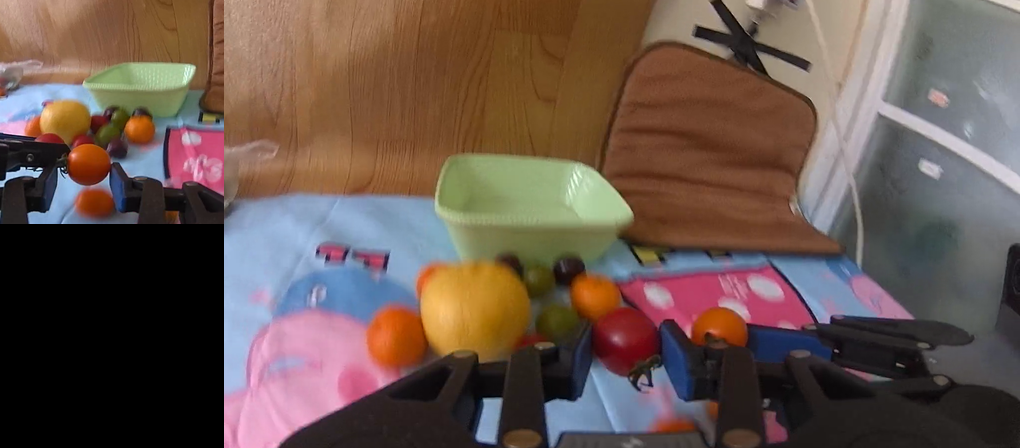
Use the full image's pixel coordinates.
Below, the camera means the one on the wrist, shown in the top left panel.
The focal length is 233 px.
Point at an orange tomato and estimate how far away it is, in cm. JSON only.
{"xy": [88, 164], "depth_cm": 12.7}
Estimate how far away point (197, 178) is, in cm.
20.1
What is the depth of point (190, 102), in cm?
36.2
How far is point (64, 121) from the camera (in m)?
0.280
